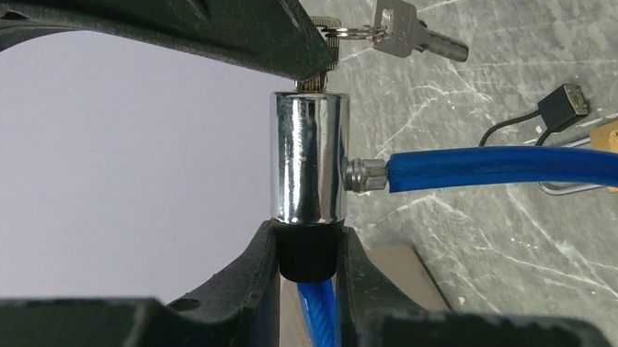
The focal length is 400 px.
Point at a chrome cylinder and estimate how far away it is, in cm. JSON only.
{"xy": [309, 115], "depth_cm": 11.0}
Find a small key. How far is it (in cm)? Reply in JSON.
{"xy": [409, 37], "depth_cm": 12.9}
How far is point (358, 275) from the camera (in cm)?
9.4
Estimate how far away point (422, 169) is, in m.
0.117
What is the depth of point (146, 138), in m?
0.669
